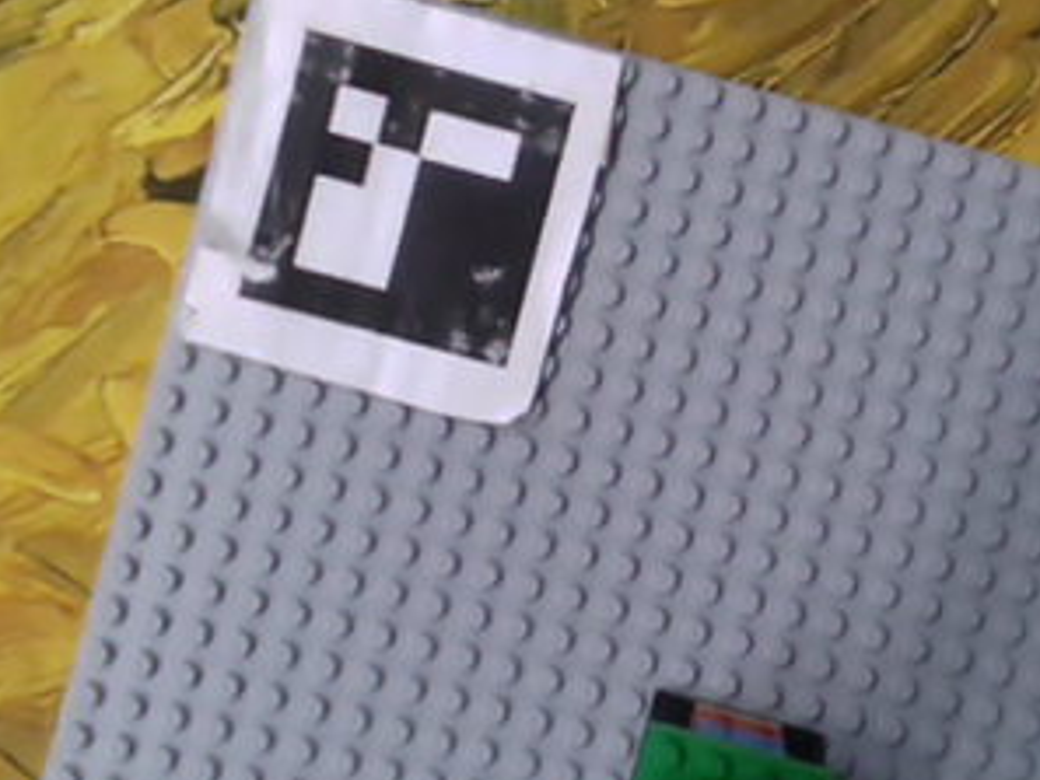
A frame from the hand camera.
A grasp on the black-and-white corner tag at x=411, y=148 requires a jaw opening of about 67 millimetres.
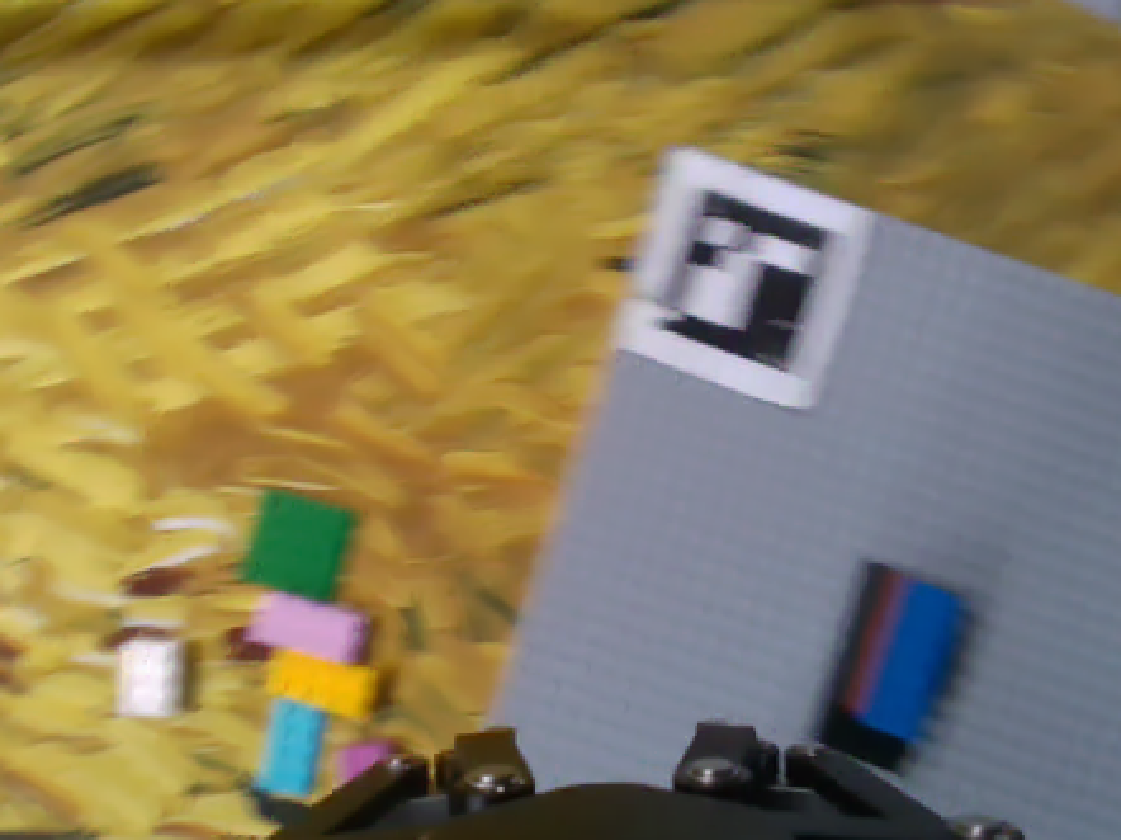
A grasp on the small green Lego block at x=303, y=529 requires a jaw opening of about 30 millimetres.
